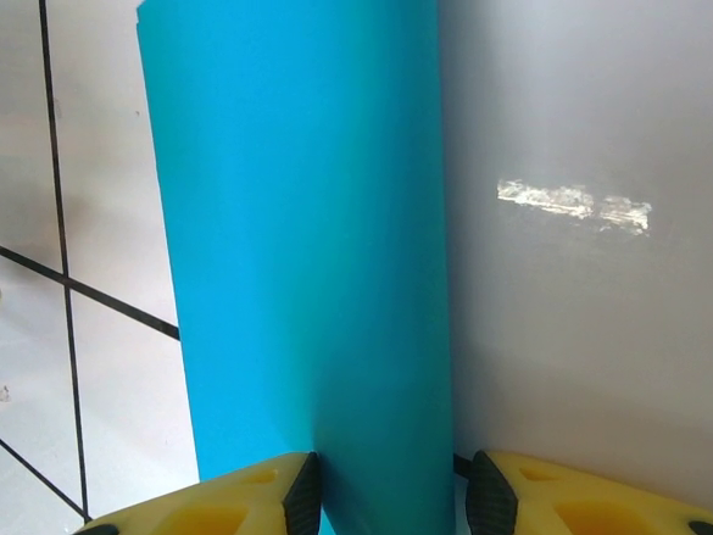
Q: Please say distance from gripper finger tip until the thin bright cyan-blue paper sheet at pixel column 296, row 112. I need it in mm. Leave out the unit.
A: 68
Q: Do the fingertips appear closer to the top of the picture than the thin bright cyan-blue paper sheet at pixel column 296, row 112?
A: no
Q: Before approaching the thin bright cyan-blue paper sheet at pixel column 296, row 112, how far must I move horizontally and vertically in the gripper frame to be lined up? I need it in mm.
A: 17 to the left, 64 up
